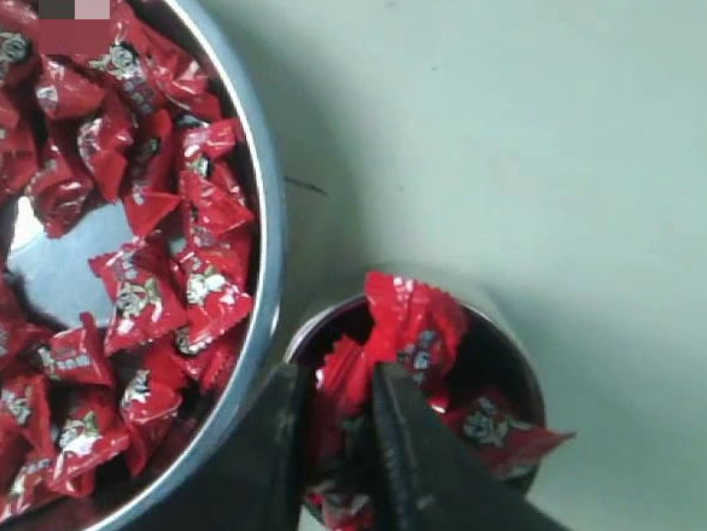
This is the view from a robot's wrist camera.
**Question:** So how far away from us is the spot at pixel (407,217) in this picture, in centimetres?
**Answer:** 22.2

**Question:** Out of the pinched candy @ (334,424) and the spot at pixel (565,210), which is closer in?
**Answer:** pinched candy @ (334,424)

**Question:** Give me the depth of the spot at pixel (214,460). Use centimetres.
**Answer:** 8.1

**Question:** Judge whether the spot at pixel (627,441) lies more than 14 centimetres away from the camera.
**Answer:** yes

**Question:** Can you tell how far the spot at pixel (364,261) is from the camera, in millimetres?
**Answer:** 224

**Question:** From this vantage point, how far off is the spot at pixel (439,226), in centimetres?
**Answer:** 22.1

